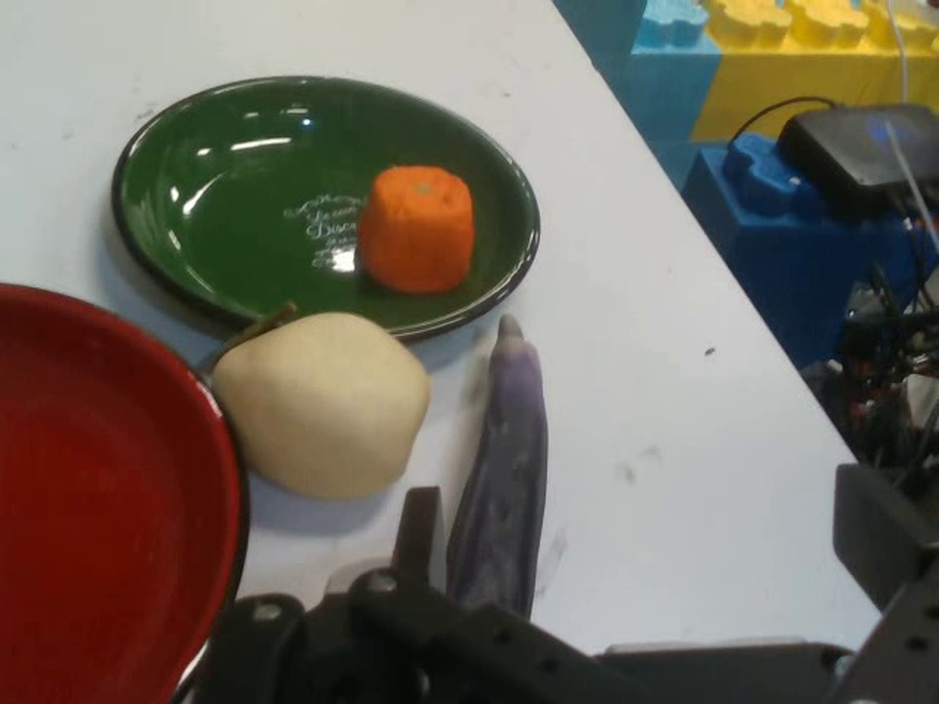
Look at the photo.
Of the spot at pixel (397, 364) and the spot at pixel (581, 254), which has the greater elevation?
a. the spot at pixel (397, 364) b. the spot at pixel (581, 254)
a
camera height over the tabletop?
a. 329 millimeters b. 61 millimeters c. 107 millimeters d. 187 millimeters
a
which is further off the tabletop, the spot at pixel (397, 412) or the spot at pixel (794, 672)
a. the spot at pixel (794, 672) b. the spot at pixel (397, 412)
a
